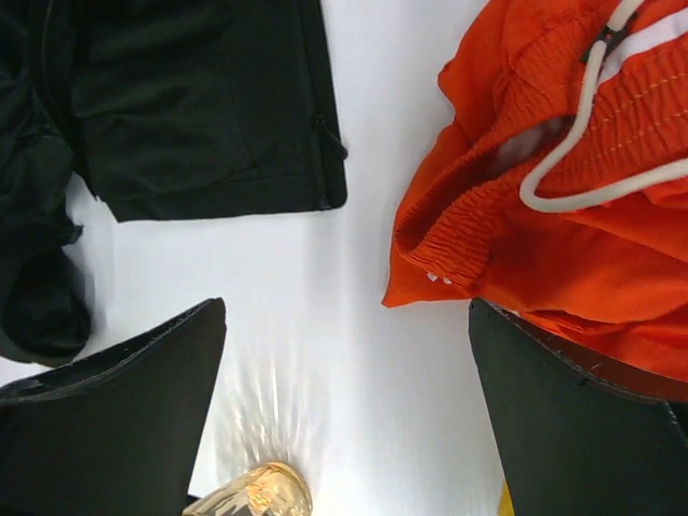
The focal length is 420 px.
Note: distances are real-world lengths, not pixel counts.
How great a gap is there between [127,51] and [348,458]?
0.373m

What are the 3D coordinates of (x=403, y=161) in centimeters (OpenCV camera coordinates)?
(3.7, -6.8, 28.7)

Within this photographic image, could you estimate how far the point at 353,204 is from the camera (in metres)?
0.305

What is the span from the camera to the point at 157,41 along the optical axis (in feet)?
1.092

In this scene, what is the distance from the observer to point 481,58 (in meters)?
0.220

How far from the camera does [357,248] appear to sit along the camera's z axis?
0.307 m

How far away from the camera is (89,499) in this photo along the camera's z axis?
0.075 meters

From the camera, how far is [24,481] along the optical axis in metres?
0.061

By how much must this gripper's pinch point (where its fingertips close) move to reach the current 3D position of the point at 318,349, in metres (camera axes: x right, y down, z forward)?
(-0.022, 0.052, 0.177)

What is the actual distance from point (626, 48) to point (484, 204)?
0.082 metres

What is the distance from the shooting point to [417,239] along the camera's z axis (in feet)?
0.760

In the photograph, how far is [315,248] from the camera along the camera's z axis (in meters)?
0.322

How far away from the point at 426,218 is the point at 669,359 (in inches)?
4.98

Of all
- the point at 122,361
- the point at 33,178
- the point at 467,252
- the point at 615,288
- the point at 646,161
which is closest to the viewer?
the point at 122,361

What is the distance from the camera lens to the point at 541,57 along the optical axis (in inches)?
7.80

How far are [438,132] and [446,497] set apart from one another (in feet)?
0.818

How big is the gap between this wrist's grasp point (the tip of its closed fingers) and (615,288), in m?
0.118

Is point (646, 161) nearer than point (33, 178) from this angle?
Yes

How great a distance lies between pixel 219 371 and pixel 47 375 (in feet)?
0.997

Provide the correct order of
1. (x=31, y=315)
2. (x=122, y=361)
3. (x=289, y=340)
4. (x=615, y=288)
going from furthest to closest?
(x=31, y=315)
(x=289, y=340)
(x=615, y=288)
(x=122, y=361)

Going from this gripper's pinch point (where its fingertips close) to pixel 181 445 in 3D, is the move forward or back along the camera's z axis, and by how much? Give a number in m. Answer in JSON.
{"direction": "back", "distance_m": 0.039}

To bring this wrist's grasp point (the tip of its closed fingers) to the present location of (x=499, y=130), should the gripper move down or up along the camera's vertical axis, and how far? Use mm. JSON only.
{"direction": "up", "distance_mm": 80}

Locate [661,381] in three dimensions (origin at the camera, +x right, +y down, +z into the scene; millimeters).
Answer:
(58, 22, 77)

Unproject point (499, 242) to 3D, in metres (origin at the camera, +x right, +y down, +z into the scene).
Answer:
(0.082, -0.010, 0.229)

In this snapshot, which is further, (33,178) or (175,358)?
(33,178)

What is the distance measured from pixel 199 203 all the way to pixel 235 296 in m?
0.085
